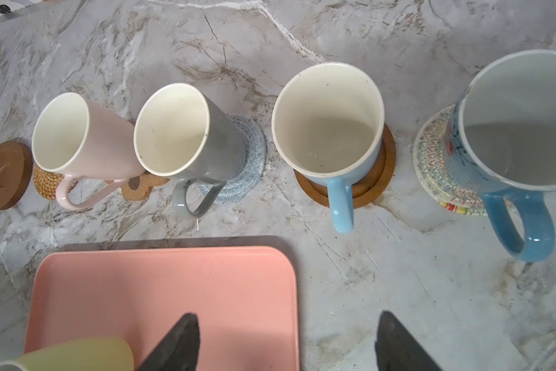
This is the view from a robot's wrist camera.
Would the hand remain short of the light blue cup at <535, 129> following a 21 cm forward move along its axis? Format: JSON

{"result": false}

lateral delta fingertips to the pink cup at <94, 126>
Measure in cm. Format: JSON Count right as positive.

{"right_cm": -19.4}

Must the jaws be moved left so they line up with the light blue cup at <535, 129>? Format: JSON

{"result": false}

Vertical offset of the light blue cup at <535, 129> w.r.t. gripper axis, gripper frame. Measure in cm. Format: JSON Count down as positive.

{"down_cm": -1.9}

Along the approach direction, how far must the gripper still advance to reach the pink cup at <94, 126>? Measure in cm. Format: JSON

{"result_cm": 21.0}

